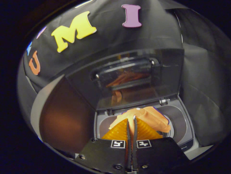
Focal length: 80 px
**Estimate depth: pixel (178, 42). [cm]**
I'd say 33.5 centimetres.

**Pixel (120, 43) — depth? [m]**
It's about 0.478 metres away.

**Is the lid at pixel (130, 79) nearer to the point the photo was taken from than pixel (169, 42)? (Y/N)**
Y.

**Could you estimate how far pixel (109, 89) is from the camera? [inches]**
Depth: 10.0 inches.

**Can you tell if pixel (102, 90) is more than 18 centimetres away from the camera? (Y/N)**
Y.

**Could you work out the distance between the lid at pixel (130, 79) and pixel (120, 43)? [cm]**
Estimated: 42.0 centimetres.

